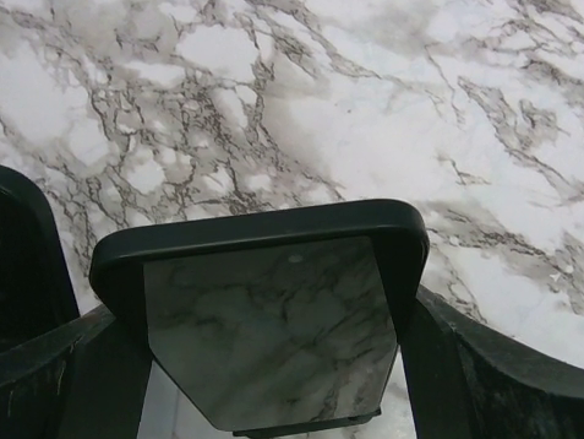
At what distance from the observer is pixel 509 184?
0.939 feet

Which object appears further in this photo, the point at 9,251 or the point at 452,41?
the point at 452,41

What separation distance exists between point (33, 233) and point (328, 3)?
0.925 feet

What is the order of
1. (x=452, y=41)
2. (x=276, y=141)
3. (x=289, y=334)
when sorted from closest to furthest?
(x=289, y=334)
(x=276, y=141)
(x=452, y=41)

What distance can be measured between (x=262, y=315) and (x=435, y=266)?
17.3 cm

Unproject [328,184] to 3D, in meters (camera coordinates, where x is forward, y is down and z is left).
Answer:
(0.288, -0.021, -0.022)

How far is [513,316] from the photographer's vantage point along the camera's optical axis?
0.857 ft

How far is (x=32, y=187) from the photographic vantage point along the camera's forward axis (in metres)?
0.108

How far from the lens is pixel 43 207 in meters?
0.109

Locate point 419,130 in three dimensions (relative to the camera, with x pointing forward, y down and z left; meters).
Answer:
(0.299, -0.055, -0.079)

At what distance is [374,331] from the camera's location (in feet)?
0.449

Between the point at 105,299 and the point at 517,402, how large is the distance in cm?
8.5

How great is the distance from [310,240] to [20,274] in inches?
2.80

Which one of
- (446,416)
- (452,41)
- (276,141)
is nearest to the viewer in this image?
(446,416)

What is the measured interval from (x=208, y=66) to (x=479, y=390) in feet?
0.927

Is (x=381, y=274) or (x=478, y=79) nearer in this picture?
(x=381, y=274)

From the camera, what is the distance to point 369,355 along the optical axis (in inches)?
5.87

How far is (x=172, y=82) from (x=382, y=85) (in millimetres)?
136

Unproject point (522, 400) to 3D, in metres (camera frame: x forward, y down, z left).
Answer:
(0.064, 0.025, -0.031)

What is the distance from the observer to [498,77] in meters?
0.310

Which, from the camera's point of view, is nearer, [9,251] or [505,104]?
[9,251]

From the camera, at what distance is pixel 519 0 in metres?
0.330

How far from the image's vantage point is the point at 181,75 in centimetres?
31.4
